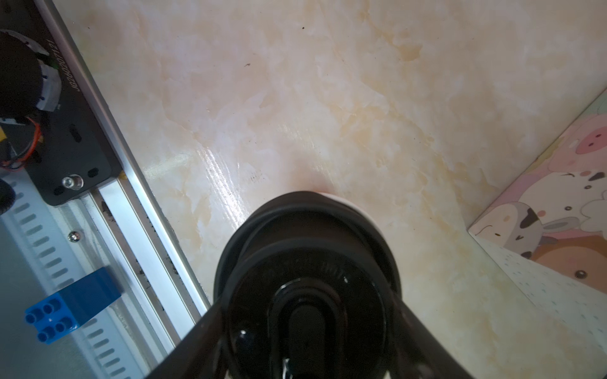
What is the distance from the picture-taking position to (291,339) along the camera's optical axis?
0.08m

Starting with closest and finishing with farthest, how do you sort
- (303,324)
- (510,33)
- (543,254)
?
(303,324) < (543,254) < (510,33)

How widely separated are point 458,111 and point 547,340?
0.25 metres

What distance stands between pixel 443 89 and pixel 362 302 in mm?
203

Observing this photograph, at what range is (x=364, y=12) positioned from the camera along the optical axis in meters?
0.19

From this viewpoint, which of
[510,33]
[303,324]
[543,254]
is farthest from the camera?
[510,33]

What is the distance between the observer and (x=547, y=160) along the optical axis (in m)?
0.19

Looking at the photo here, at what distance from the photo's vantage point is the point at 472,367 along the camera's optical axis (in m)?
0.23

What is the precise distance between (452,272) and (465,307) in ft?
0.13

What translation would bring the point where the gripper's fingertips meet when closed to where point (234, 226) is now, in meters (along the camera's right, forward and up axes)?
(-0.070, 0.113, 0.008)

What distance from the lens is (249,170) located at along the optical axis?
0.665 ft

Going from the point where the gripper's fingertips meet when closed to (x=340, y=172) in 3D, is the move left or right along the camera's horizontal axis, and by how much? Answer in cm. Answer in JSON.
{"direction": "right", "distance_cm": 3.4}

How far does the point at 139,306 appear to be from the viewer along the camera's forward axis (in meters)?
0.21

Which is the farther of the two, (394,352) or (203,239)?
(203,239)

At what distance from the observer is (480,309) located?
8.69 inches

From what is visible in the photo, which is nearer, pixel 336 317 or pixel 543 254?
pixel 336 317

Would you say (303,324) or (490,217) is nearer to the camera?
(303,324)

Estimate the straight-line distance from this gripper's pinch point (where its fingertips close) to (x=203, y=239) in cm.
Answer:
15.2

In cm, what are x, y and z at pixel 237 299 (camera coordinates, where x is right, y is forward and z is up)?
(-2.6, 8.0, -4.2)

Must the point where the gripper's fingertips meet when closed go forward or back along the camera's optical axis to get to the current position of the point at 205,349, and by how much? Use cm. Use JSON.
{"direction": "back", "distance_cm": 2.6}

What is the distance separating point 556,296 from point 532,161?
4.47 inches

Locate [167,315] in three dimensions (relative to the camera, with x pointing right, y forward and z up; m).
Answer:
(-0.142, 0.216, -0.128)

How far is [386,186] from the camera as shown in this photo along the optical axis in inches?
8.14

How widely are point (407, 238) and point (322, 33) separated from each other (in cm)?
20.0

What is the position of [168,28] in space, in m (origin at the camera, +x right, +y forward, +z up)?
(-0.124, 0.190, 0.127)

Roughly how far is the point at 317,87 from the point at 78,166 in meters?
0.23

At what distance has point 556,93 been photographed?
20.2cm
